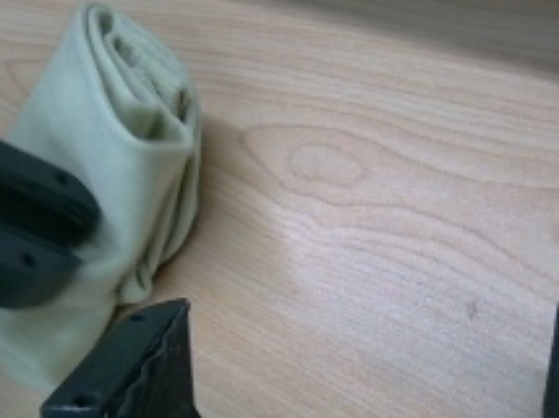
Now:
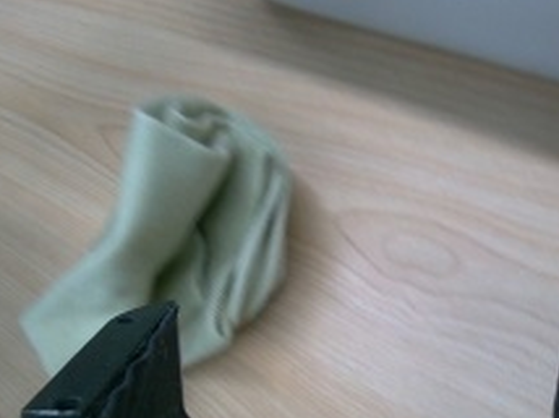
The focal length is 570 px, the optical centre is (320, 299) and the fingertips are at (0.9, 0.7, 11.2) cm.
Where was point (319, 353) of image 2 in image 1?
[221, 278]
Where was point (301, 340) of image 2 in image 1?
[204, 266]
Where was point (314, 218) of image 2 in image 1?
[218, 137]
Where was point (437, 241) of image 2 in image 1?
[344, 150]
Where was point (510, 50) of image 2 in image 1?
out of view
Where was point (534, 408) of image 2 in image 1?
[441, 318]
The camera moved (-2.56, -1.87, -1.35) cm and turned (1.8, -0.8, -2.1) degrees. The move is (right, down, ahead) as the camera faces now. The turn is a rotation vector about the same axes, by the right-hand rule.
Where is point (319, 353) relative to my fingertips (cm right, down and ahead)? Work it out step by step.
Match in image 1: (221, 278)
Lens distortion: small
Corrected for the turn = (221, 278) rotated by (-1.8, 0.8, 2.1) degrees = (230, 292)
Parallax in x = 230 - 319 = -89 px
Pixels from centre = 230 - 320 = -90 px
Depth = (focal length × move right - pixels from centre × move ahead) / parallax = (570 × (-2.56) - (-90) × (-1.35)) / (-89) = (-1459.2 - 121.5) / (-89) = -1580.7 / (-89) = 17.8 cm
Right of the camera = (x - centre x) × depth / focal length = (319 - 320) × 17.8 / 570 = 0.0 cm
Down from the camera = (y - centre y) × depth / focal length = (353 - 299) × 17.8 / 570 = 1.7 cm
Offset = (right, down, depth) - fingertips = (0.0, 1.7, 17.8) - (0.9, 0.7, 11.2) = (-0.9, 1.0, 6.6) cm
Between the fingers? no
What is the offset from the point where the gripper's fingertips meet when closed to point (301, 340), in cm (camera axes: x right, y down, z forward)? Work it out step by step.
Match in image 1: (204, 266)
Lens distortion: small
Corrected for the turn = (204, 266) rotated by (-1.8, 0.8, 2.1) degrees = (213, 280)
Parallax in x = 213 - 301 = -88 px
Pixels from centre = 213 - 320 = -107 px
Depth = (focal length × move right - pixels from centre × move ahead) / parallax = (570 × (-2.56) - (-107) × (-1.35)) / (-88) = (-1459.2 - 144.45) / (-88) = -1603.65 / (-88) = 18.2 cm
Right of the camera = (x - centre x) × depth / focal length = (301 - 320) × 18.2 / 570 = -0.6 cm
Down from the camera = (y - centre y) × depth / focal length = (340 - 299) × 18.2 / 570 = 1.3 cm
Offset = (right, down, depth) - fingertips = (-0.6, 1.3, 18.2) - (0.9, 0.7, 11.2) = (-1.5, 0.6, 7.0) cm
Between the fingers? no
